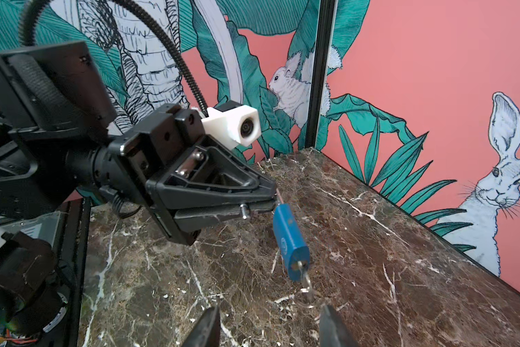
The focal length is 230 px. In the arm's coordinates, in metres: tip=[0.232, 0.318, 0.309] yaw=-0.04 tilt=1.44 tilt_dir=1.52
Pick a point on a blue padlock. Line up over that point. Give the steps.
Blue padlock: at (292, 244)
Where the gripper would land: below the image
Error right in the image ≈ 0.016 m
Error up in the image ≈ 0.045 m
Image right, in the arm's axes = (cos(yaw), sin(yaw)) = (cos(-0.04), sin(-0.04)) = (0.999, -0.040)
Image up, in the arm's axes = (-sin(yaw), cos(yaw)) = (0.040, 0.999)
Move = error right × image right + error up × image up = 0.016 × (0.999, -0.040) + 0.045 × (0.040, 0.999) = (0.018, 0.044) m
Goal = tip + move = (0.232, 0.318) + (0.018, 0.044) = (0.250, 0.362) m
Distance to move = √(0.018² + 0.044²) = 0.048 m
Lined up already (within 0.02 m)? 0.048 ≥ 0.02, so no
